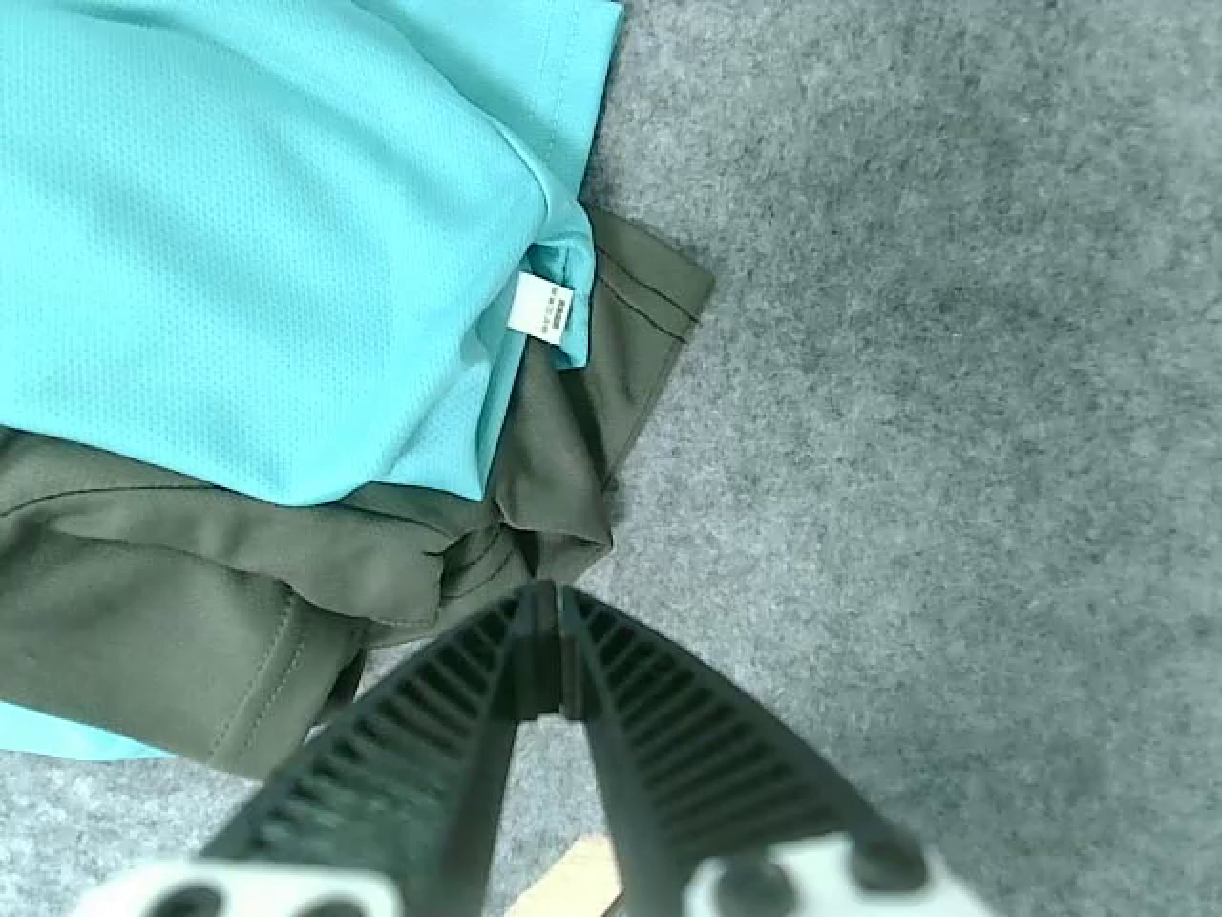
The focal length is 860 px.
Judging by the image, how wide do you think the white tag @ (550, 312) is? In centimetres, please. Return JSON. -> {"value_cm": 1.3}
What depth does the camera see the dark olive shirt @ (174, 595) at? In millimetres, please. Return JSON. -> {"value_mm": 185}
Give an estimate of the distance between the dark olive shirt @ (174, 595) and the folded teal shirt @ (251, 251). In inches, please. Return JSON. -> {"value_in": 3.0}
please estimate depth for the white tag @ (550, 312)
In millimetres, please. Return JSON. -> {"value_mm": 194}
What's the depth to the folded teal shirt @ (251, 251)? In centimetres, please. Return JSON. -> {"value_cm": 16.9}
